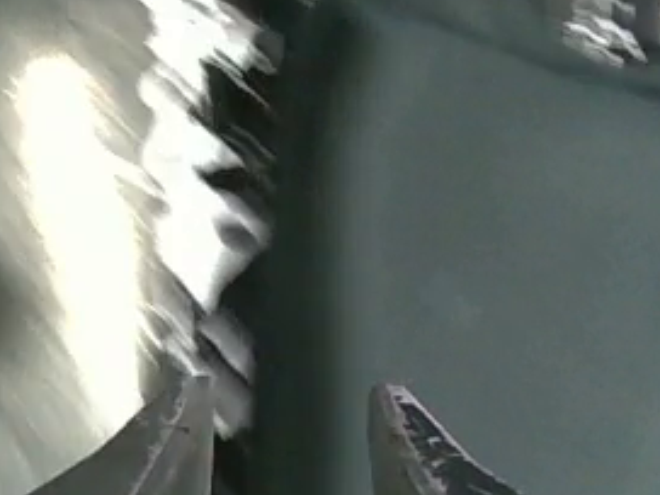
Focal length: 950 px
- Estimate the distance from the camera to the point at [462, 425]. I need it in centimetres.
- Approximately 25.5cm.
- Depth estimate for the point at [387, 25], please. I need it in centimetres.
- Approximately 21.2cm.
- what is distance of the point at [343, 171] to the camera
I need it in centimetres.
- Approximately 20.7cm.
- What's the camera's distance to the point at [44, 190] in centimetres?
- Approximately 15.5cm.
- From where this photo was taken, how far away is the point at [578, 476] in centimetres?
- Approximately 31.1cm.
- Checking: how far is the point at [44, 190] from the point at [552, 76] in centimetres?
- Approximately 16.1cm.
